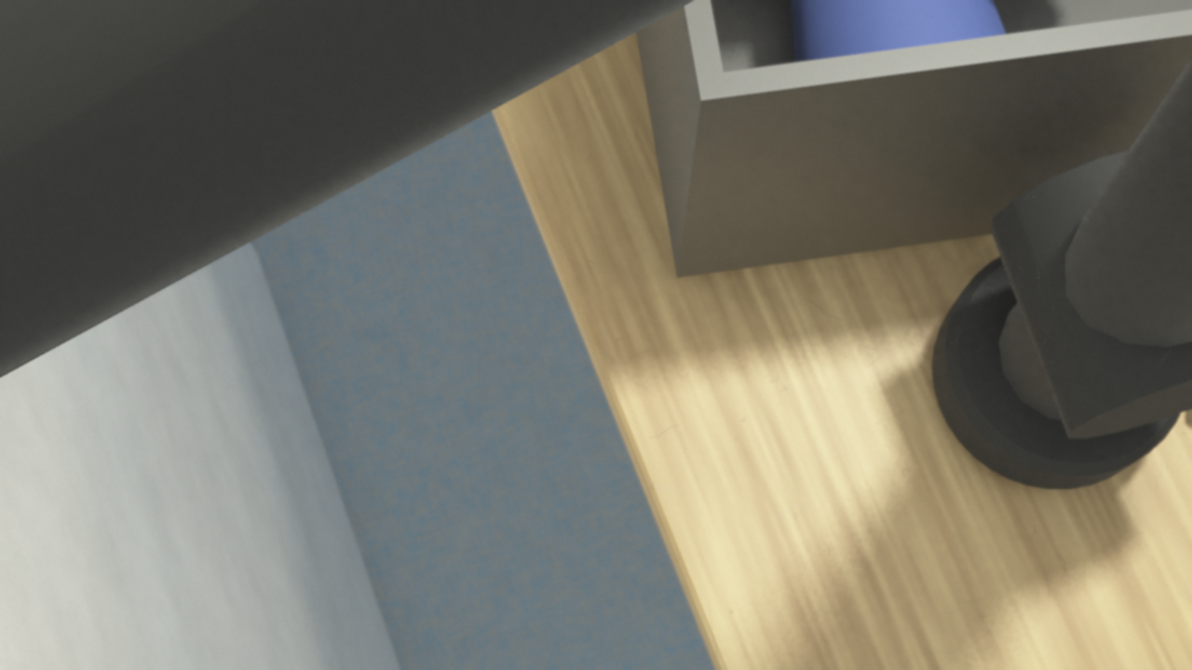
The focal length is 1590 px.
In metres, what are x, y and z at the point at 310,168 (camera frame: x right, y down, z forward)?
(-0.033, -0.019, 0.182)

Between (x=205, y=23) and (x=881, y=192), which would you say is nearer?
(x=205, y=23)

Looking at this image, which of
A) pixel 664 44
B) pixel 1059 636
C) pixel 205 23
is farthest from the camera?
pixel 1059 636

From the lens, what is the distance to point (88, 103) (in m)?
0.172

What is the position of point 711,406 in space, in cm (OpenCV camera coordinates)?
(4.6, 2.8, 63.3)

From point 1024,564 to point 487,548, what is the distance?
972 millimetres

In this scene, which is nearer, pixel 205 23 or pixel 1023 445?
pixel 205 23

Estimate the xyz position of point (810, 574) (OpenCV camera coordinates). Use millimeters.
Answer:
(83, 93, 614)

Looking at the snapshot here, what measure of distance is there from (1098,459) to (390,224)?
3.712 ft

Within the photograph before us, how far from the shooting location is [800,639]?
0.607 meters

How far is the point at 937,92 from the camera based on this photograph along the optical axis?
50.3 centimetres

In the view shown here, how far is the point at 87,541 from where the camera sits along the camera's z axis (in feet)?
1.815

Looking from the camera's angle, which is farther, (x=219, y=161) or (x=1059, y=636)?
(x=1059, y=636)

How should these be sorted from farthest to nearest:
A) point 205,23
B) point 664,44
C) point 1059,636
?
point 1059,636
point 664,44
point 205,23

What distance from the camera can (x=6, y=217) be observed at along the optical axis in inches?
7.17

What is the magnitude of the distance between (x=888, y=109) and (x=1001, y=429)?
14.6 centimetres

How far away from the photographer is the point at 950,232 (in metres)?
0.640

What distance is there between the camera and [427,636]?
1.517 meters

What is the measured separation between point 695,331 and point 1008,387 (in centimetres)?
12.5

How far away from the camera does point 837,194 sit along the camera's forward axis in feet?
1.900

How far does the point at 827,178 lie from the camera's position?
0.562 metres

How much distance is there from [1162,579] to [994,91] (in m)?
0.220

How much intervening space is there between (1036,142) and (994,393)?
3.82 inches
